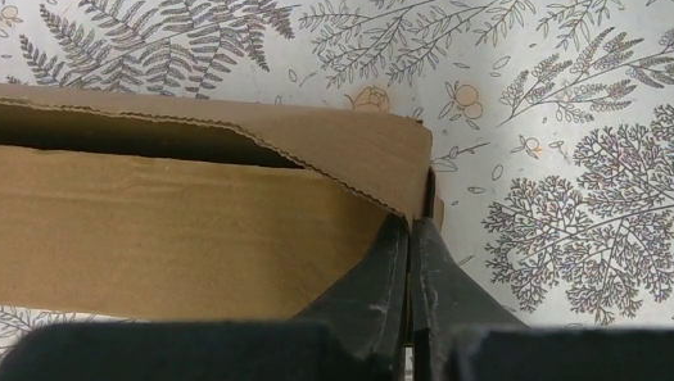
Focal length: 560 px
Give me the range from the camera to the surface at (470,139).
[A] 0.24 m
[B] 1.01 m
[C] 0.50 m
[A]
What distance is the surface at (385,110) from the camera at?
[A] 0.05 m
[B] 0.09 m
[C] 0.25 m
[D] 0.15 m
[C]
Find the depth of the surface at (334,275).
[A] 0.25 m
[B] 0.16 m
[C] 0.40 m
[D] 0.10 m
[B]
The surface at (25,267) or the surface at (511,149): which one is farther away from the camera?
[A] the surface at (25,267)
[B] the surface at (511,149)
[B]
depth of the surface at (557,109)
[A] 0.46 m
[B] 0.24 m
[B]
How far does the surface at (575,49) lie from the point of view of this shot?
[A] 0.16 m
[B] 0.24 m
[C] 0.10 m
[B]
What's the straight distance from the surface at (511,149) over to the surface at (385,110)?
[A] 0.06 m
[B] 0.02 m
[C] 0.04 m
[D] 0.01 m
[A]
